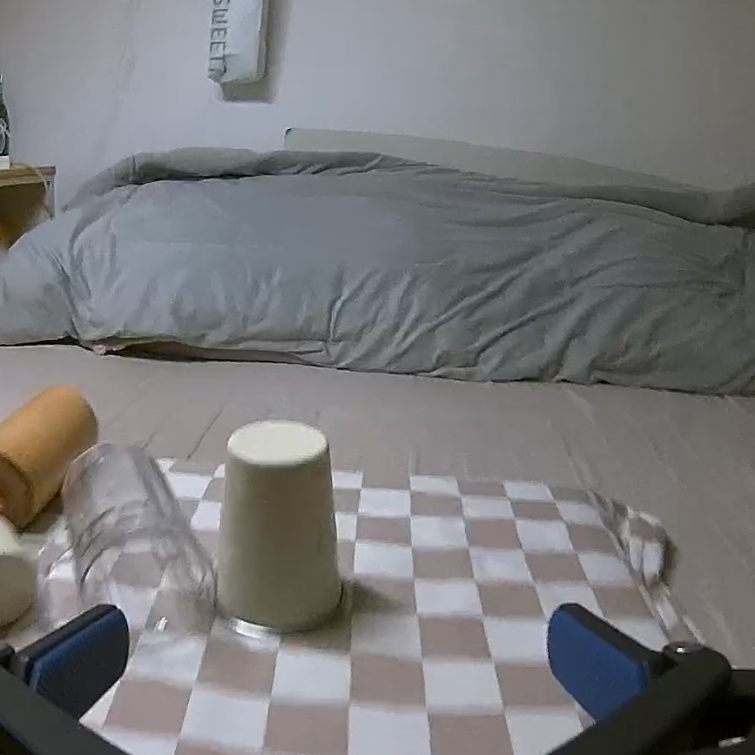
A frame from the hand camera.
Where in the image do you see a cream cup, and how far from the camera (in cm)? (279, 533), 34.4cm
Find the tan wooden cup. Give the pixel, then the depth in cm. (43, 450), 43.5cm
